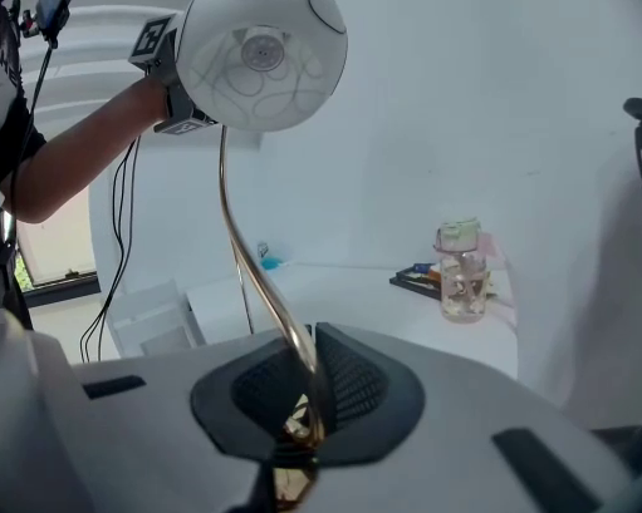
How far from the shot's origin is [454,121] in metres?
0.416

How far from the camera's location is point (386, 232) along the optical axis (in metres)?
0.678

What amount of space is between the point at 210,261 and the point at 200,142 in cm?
71.0

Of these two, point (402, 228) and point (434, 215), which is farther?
point (402, 228)

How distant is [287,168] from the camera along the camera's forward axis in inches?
38.33

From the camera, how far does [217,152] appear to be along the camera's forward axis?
3.100ft

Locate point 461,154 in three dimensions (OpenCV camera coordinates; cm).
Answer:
(41.7, -28.5, 43.8)

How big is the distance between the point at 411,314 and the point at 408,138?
21.34 inches

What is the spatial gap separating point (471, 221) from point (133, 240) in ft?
4.057

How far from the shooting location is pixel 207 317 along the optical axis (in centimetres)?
50.6

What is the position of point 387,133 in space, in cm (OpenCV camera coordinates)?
(24.3, -43.1, 57.3)

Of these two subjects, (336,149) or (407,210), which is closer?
(407,210)

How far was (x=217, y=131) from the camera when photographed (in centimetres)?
92.6

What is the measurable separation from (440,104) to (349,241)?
60.1 centimetres

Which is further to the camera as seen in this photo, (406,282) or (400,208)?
(400,208)

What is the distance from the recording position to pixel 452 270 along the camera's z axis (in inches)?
11.46

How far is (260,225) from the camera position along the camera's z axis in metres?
1.172

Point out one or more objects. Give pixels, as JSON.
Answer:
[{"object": "clear bottle", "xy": [462, 272]}, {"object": "curved gold stem", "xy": [243, 246]}, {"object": "globe", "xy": [261, 45]}]
